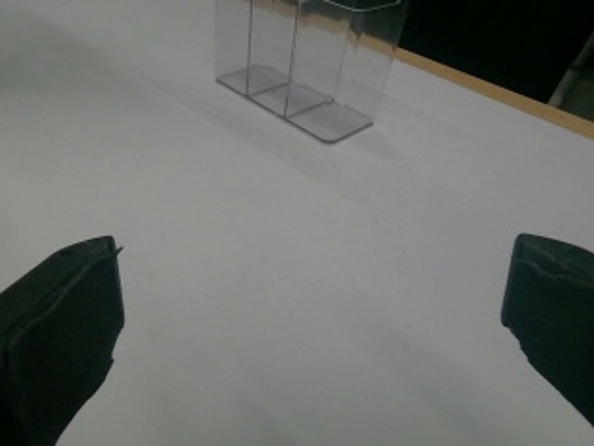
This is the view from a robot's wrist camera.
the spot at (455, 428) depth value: 14.9 cm.
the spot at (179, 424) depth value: 13.5 cm.
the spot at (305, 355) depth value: 16.1 cm.
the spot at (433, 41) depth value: 178.3 cm.
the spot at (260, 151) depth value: 26.5 cm.
